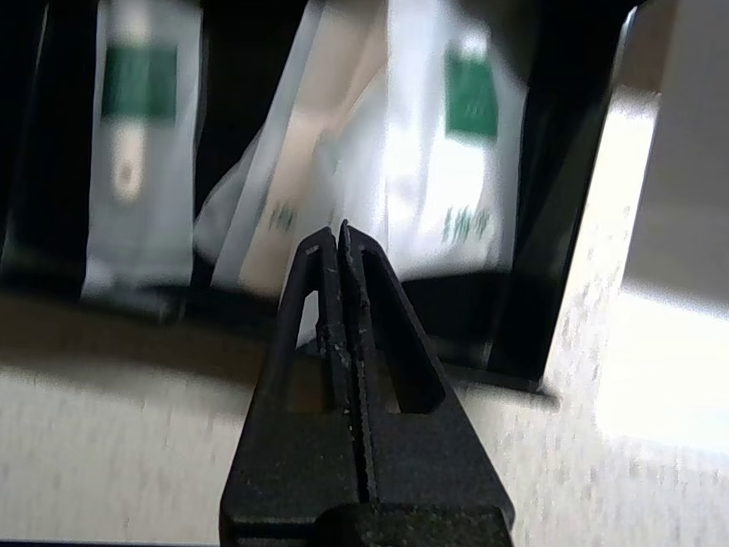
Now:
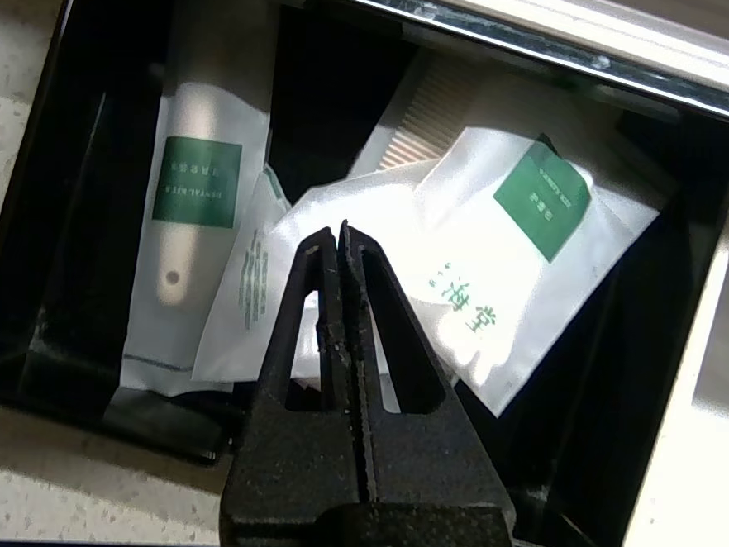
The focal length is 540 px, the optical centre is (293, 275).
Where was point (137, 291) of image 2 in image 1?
[94, 189]
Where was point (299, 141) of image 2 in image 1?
[233, 41]
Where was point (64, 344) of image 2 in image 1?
[32, 240]
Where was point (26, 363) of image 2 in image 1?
[2, 266]
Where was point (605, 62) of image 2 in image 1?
out of view
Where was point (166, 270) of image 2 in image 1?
[119, 168]
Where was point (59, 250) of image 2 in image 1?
[21, 162]
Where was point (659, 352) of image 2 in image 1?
[571, 197]
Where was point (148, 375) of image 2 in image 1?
[112, 266]
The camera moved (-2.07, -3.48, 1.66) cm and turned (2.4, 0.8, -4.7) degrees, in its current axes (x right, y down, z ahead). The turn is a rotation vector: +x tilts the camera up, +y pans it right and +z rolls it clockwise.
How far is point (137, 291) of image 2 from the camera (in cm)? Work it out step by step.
Match in image 1: (94, 189)
Lens distortion: small
With the camera's turn undone = (94, 189) rotated by (-2.4, -0.8, 4.7) degrees = (94, 195)
Shift in y = 195 - 291 = -96 px
Pixels from centre = 195 - 275 = -80 px
Depth = (focal length * move down - pixels from centre * move ahead) / shift = (540 * (-3.48) - (-80) * 1.66) / (-96) = (-1879.2 - (-132.8)) / (-96) = -1746.4 / (-96) = 18.2 cm
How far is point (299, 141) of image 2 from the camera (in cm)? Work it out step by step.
Match in image 1: (233, 41)
Lens distortion: small
With the camera's turn undone = (233, 41) rotated by (-2.4, -0.8, 4.7) degrees = (245, 63)
Shift in y = 63 - 141 = -78 px
Pixels from centre = 63 - 275 = -212 px
Depth = (focal length * move down - pixels from centre * move ahead) / shift = (540 * (-3.48) - (-212) * 1.66) / (-78) = (-1879.2 - (-351.92)) / (-78) = -1527.28 / (-78) = 19.6 cm
